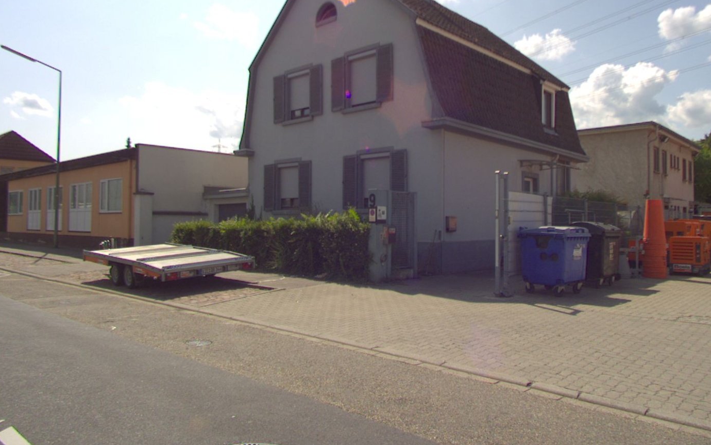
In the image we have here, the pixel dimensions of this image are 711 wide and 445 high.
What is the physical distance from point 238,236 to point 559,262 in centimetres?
1125

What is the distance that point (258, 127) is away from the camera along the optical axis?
64.0 ft

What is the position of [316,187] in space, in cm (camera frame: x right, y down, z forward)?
(-128, -113, 1717)

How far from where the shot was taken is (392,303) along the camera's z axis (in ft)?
35.9

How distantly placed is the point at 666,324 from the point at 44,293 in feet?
49.2

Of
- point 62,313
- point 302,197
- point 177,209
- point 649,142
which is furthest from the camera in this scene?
point 649,142

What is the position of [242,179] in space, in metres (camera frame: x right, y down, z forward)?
(-5.03, -1.87, 23.35)

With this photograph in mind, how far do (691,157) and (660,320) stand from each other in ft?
100

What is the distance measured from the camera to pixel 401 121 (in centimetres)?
1466

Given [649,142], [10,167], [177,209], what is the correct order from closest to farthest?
[177,209], [649,142], [10,167]

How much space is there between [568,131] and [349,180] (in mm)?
10420

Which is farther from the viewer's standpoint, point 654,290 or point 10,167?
point 10,167

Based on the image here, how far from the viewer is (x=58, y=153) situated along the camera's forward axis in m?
25.2

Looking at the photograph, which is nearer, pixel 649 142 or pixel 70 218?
pixel 70 218

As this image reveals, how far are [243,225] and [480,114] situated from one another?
10.3 metres

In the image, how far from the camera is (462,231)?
14.4 metres

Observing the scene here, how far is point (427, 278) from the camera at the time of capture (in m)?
13.8

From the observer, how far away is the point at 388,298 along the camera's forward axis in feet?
38.1

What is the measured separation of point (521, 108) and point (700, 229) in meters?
10.0

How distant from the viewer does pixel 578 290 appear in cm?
989

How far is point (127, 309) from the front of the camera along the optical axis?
11.4 m

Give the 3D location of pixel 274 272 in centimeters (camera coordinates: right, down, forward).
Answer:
(-211, 128, 1385)

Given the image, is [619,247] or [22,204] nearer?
[619,247]
